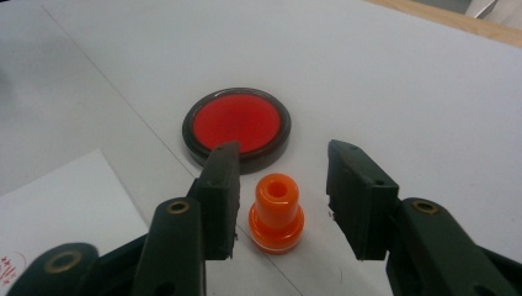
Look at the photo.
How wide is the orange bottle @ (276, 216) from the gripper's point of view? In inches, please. around 1.0 in
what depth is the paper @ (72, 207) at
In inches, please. around 5.8 in
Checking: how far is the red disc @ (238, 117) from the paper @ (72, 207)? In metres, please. around 0.108 m
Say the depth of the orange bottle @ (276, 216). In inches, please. around 4.3 in
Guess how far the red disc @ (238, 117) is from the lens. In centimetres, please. around 17.5 cm
